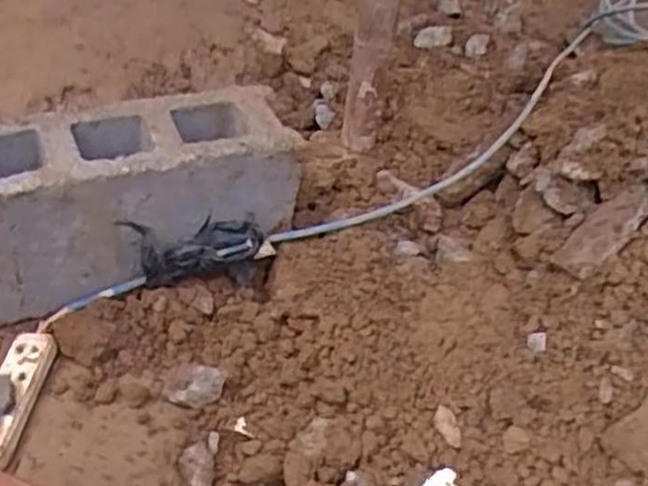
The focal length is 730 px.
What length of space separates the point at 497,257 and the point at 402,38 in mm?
551

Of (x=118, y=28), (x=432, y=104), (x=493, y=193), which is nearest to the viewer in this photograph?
(x=493, y=193)

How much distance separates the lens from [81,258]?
0.786m

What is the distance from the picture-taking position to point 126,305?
812 millimetres

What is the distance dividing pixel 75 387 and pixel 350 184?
40.7 cm

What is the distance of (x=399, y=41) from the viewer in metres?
1.248

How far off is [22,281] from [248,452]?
30.1cm

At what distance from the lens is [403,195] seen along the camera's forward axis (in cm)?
91.3

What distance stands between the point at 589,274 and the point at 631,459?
18.6cm

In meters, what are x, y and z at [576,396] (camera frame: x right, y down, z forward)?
(0.234, 0.142, 0.686)

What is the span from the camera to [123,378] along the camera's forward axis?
2.468ft

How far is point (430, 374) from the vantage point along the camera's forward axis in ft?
2.363

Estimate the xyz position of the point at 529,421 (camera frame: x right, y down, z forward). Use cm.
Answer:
(19.1, 16.6, 68.8)

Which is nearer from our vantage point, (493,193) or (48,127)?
(48,127)

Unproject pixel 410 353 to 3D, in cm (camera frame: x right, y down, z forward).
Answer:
(8.7, 11.1, 73.6)

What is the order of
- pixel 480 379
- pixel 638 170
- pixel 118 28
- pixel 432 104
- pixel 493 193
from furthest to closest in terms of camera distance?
pixel 118 28
pixel 432 104
pixel 493 193
pixel 638 170
pixel 480 379

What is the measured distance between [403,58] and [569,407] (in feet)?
2.241

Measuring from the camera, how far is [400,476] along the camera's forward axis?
687 mm

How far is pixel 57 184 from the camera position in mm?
702

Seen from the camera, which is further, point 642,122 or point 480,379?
point 642,122

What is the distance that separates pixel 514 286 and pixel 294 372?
0.837 ft

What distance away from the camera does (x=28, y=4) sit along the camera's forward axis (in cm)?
122.6

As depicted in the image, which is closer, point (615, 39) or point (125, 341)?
point (125, 341)
